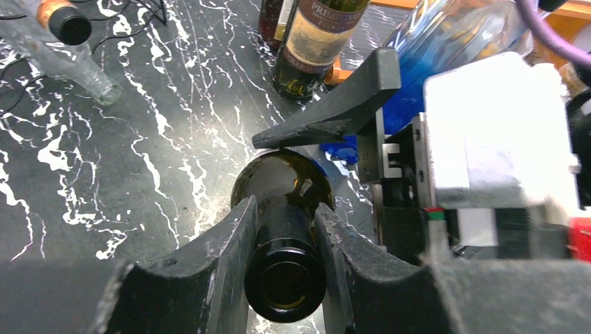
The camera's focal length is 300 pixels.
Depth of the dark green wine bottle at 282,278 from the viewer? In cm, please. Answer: About 10.7 centimetres
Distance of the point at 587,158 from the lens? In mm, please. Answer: About 129 millimetres
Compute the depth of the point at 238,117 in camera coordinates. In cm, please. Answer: About 41.6 centimetres
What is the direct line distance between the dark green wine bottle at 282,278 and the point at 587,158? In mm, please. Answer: About 140 millimetres
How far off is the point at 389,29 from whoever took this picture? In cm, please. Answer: About 53.4 centimetres
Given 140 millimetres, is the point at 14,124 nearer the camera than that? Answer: No
